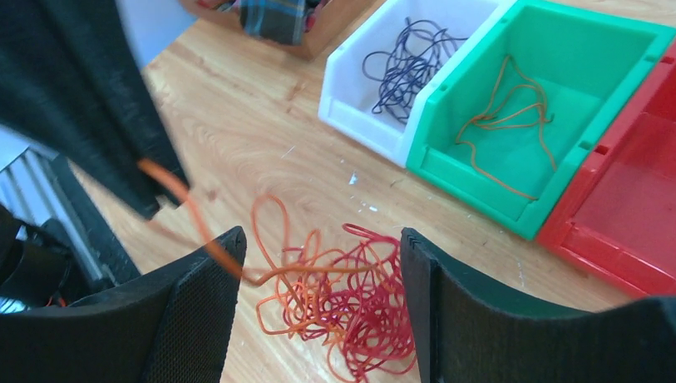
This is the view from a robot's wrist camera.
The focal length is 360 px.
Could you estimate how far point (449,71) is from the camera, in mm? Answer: 303mm
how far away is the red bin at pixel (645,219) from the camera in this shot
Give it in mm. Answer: 273mm
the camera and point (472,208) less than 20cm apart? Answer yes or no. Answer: No
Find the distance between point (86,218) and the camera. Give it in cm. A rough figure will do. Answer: 48cm
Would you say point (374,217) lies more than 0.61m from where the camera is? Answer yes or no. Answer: No
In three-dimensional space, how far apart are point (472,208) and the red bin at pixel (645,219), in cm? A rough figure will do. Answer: 13cm
